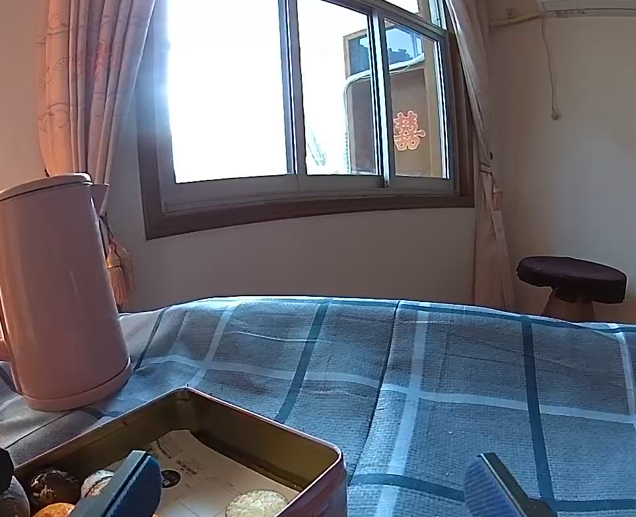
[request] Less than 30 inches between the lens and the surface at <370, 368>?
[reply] Yes
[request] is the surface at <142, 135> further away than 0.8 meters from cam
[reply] Yes
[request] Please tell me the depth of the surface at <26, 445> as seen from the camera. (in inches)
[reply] 9.9 inches
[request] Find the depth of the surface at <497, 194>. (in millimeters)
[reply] 2225 millimeters
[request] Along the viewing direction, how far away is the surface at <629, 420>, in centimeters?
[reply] 24.9 centimeters
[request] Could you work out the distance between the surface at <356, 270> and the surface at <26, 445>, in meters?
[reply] 1.500 meters
